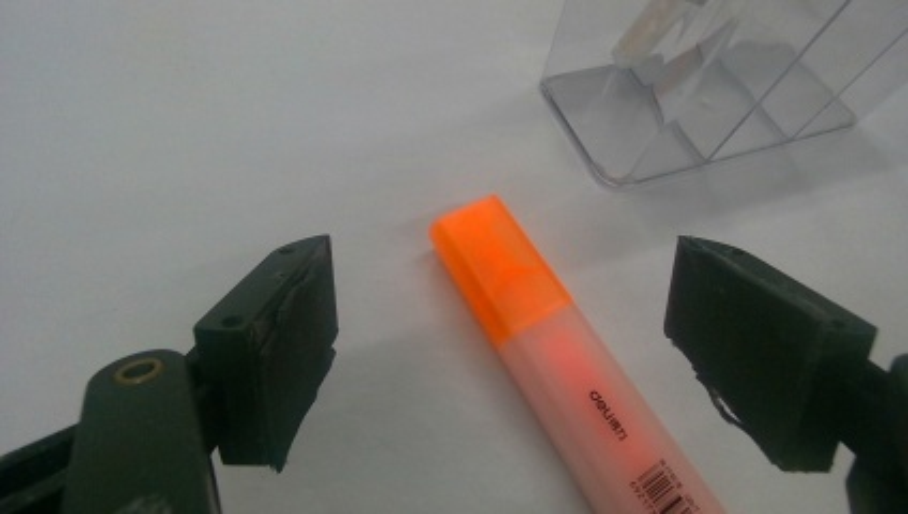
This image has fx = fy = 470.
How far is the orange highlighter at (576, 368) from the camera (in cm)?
11.8
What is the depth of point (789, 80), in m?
0.14
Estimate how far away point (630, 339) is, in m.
0.14
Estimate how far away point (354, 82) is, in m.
0.18
